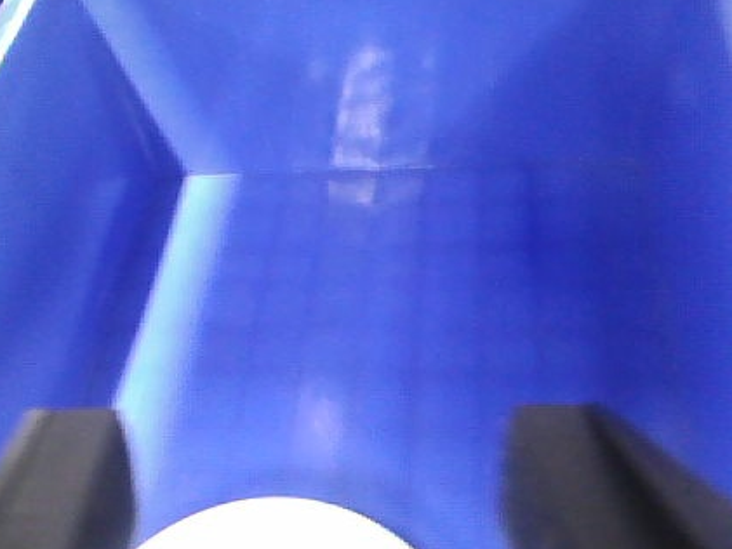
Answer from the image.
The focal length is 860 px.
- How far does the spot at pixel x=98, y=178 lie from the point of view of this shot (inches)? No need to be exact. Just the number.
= 19
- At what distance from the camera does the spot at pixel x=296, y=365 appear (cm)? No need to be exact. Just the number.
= 48
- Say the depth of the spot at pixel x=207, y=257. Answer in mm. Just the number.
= 540
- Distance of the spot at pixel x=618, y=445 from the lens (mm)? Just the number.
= 102
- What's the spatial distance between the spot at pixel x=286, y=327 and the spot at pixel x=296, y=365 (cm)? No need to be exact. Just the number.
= 3
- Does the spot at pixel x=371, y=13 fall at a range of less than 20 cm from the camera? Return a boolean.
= false
